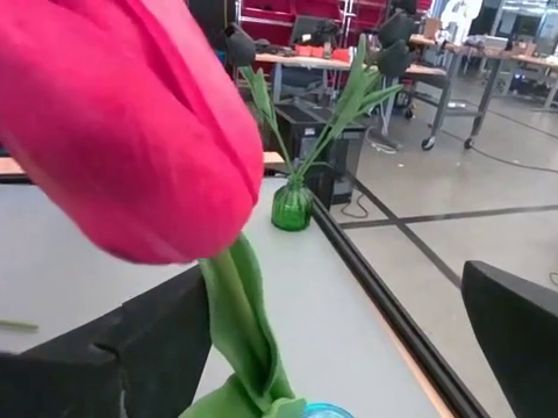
The surface at (299, 110) appears at a camera distance of 2.53 m.
The range from the camera to the surface at (437, 174) is 3.16 m.
The estimated depth of the surface at (436, 74) from the camera is 3.39 m.
The depth of the surface at (522, 204) exceeds that of the surface at (498, 397) by 1.49 m.
